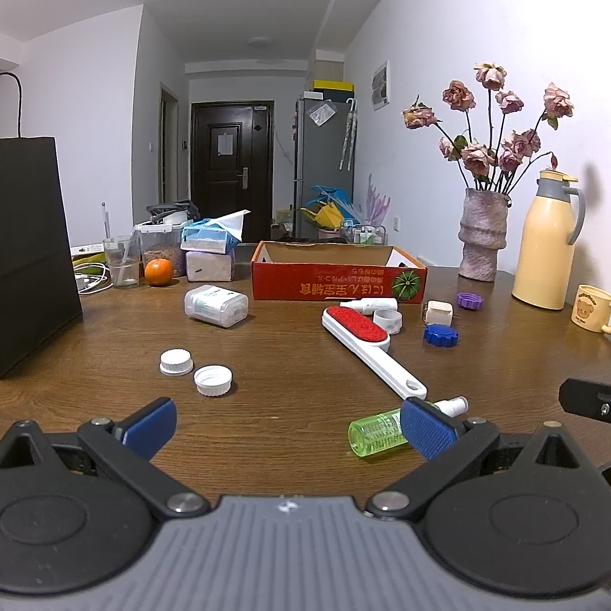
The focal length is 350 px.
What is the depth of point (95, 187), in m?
2.537
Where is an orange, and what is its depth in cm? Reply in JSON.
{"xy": [159, 272], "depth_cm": 70.0}
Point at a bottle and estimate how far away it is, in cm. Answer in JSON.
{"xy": [373, 434], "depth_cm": 27.7}
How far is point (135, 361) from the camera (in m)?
0.419
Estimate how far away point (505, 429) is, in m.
0.297
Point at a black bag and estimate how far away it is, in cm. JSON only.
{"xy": [23, 291], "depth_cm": 40.1}
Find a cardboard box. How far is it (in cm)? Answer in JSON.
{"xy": [286, 272], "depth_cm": 61.8}
